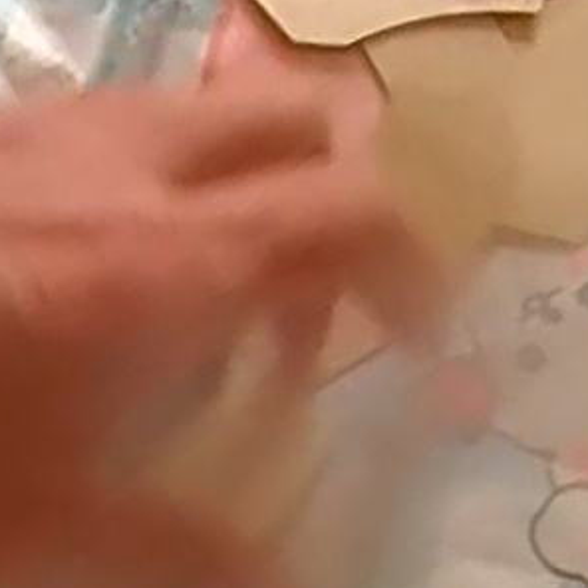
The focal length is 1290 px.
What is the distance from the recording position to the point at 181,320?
0.628 feet

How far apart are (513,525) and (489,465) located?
12 mm

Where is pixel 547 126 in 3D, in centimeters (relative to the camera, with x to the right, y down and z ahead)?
(5.0, -3.3, 26.0)

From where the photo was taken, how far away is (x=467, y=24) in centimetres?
26.8

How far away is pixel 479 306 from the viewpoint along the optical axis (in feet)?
0.816

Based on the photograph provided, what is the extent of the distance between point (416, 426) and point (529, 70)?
77mm

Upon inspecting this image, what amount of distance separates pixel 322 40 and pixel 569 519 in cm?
10.7

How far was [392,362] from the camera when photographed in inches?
9.68

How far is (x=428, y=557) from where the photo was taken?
23.2 centimetres

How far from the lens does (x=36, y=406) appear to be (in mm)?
184

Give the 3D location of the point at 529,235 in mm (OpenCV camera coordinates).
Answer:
(45, -11, 253)

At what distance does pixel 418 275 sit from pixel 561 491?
0.175ft

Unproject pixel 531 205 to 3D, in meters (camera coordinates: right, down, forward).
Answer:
(0.046, -0.017, 0.254)

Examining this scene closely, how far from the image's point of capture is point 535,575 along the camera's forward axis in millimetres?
231

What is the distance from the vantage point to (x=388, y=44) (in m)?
0.266

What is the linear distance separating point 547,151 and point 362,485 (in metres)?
0.076

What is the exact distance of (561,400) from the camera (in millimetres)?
242

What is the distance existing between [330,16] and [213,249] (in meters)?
0.092
